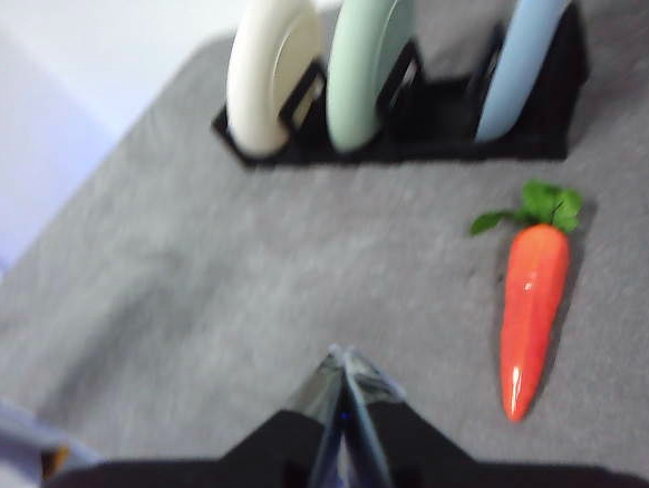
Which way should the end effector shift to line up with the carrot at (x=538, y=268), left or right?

right

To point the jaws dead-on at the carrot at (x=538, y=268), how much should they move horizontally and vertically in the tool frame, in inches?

right 5.3; down 2.2

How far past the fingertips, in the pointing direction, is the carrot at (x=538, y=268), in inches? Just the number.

8.2

